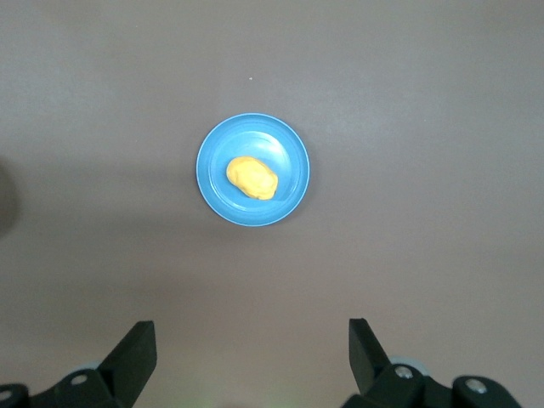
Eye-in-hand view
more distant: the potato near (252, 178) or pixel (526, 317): pixel (526, 317)
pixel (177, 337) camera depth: 25.5 in
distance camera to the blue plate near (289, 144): 22.3 in
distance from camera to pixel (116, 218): 23.9 in
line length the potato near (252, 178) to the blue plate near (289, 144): 3.5 in
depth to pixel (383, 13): 20.9 in
